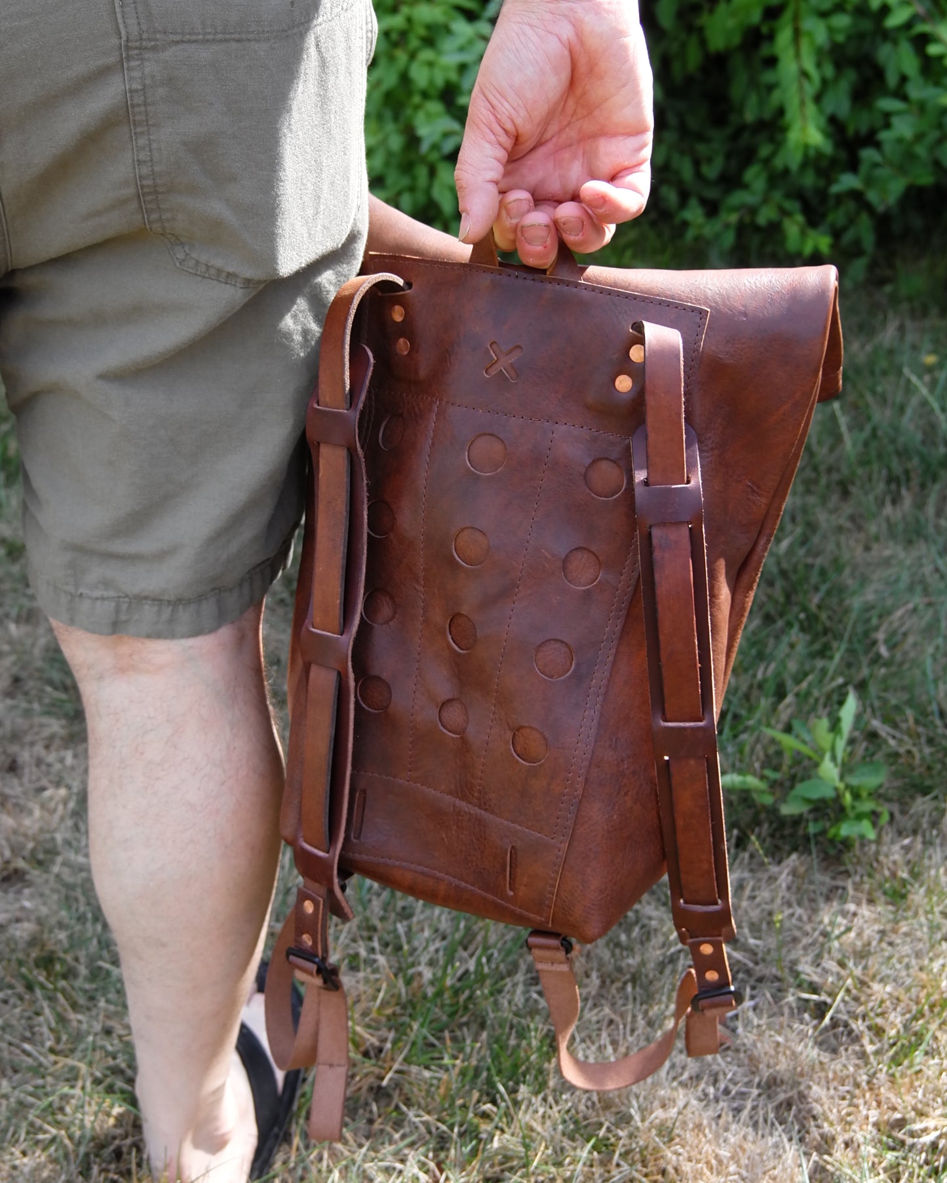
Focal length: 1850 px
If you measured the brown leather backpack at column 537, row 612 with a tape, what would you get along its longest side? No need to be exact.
51 cm

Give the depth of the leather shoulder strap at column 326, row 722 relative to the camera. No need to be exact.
105 cm

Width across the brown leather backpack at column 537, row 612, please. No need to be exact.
25 cm

